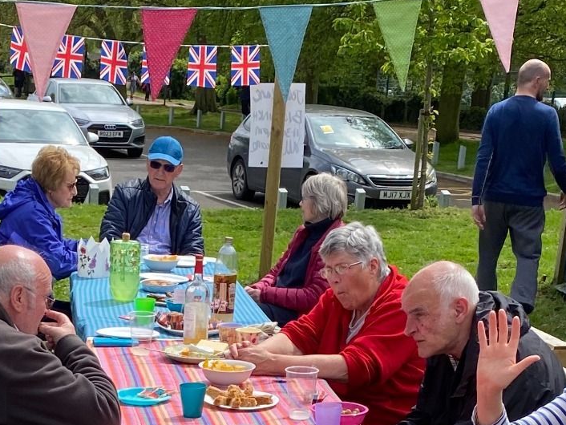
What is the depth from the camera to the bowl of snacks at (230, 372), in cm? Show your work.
Edges: (200, 368), (254, 368)
Physical span across the line of sight: about 20.3 cm
Span in the image = 254 - 200 = 54 px
Focal length: about 1040 px
Depth = focal length * physical span / span in the image = 1040 * 20.3 / 54 = 391.0 cm
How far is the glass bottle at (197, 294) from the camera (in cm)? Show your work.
Edges: (198, 255), (195, 343)
Physical span across the line of sight: about 37.9 cm
Span in the image = sqrt((198 - 195)^2 + (343 - 255)^2) = 88 px
Depth = focal length * physical span / span in the image = 1040 * 37.9 / 88 = 447.9 cm
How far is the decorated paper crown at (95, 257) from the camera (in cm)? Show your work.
Edges: (91, 237), (91, 277)
Physical span across the line of sight: about 23.0 cm
Span in the image = 277 - 237 = 40 px
Depth = focal length * physical span / span in the image = 1040 * 23.0 / 40 = 598.0 cm
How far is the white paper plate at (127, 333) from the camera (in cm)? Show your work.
Edges: (96, 332), (158, 334)
Physical span across the line of sight: about 27.3 cm
Span in the image = sqrt((158 - 96)^2 + (334 - 332)^2) = 62 px
Depth = focal length * physical span / span in the image = 1040 * 27.3 / 62 = 457.9 cm
